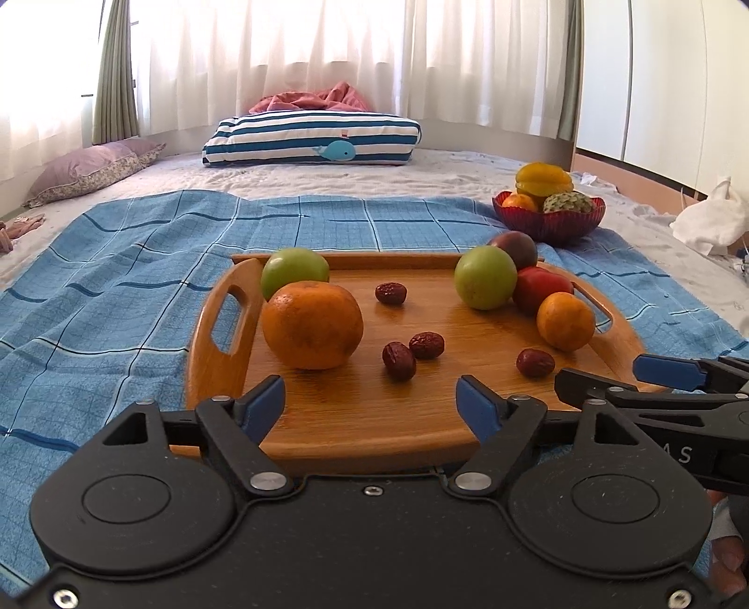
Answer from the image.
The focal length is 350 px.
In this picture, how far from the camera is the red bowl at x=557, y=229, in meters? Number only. 0.506
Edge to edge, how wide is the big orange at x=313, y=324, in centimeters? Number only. 6.5
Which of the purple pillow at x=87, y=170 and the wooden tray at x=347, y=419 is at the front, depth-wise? wooden tray
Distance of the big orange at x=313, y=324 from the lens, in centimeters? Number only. 20.5
